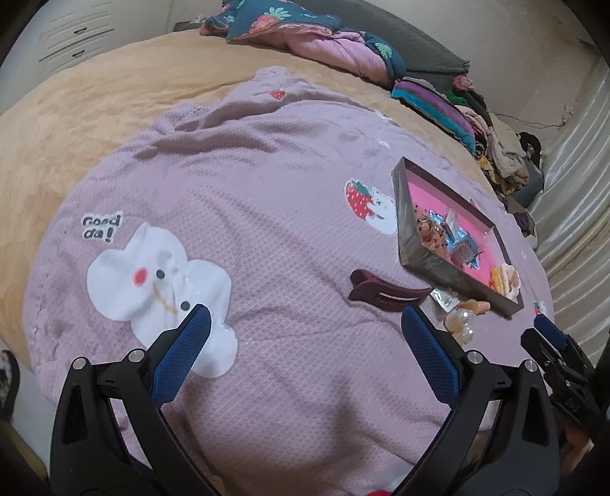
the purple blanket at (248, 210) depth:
229 mm
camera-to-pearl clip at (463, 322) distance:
218 mm
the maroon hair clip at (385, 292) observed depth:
205 mm
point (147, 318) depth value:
141 mm
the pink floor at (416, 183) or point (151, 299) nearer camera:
point (151, 299)
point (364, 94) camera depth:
783 mm
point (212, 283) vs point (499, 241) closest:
point (212, 283)
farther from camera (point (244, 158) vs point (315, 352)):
point (244, 158)
